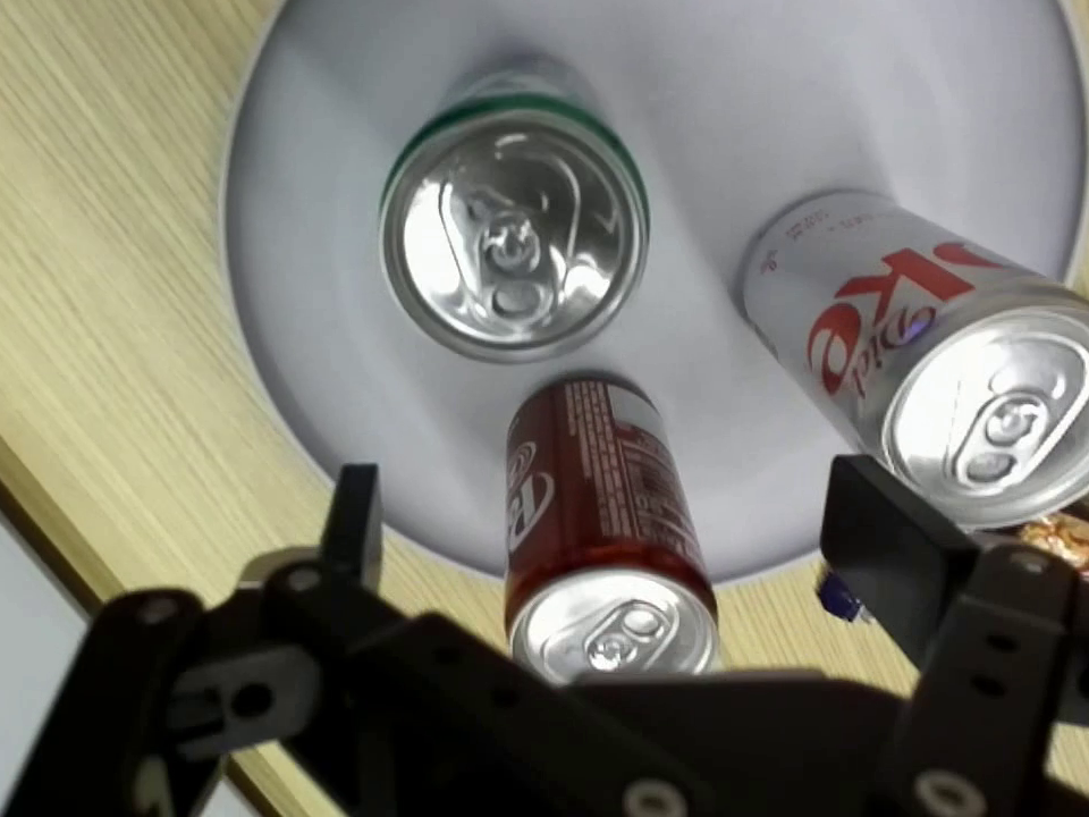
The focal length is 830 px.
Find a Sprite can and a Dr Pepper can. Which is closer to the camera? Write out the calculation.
Sprite can: at (513, 232), depth ≈ 17.4 cm
Dr Pepper can: at (600, 488), depth ≈ 23.2 cm
Comparison: 17.4 < 23.2
Answer: Sprite can
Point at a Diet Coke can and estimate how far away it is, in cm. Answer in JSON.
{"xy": [895, 308], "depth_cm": 18.6}
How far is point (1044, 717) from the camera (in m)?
0.079
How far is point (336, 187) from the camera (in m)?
0.268
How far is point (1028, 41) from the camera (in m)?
0.231
